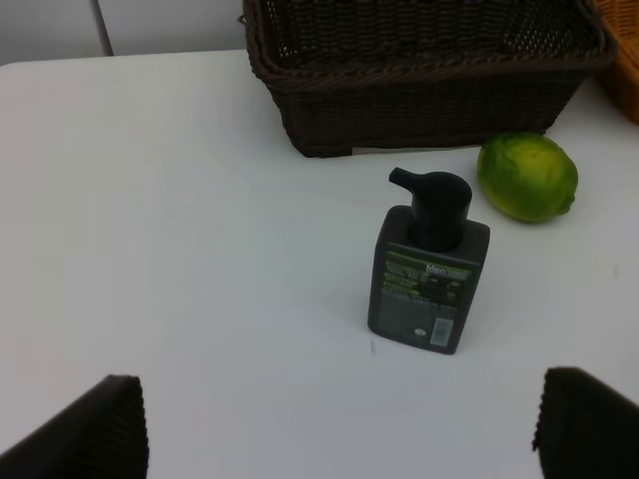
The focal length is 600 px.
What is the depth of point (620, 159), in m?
0.541
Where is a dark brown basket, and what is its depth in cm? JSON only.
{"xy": [364, 74], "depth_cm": 45.7}
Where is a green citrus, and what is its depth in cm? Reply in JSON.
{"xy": [529, 177], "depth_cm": 46.0}
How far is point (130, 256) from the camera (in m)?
0.465
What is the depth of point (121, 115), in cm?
57.1
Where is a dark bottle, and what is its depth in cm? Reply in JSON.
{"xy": [431, 251], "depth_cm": 34.7}
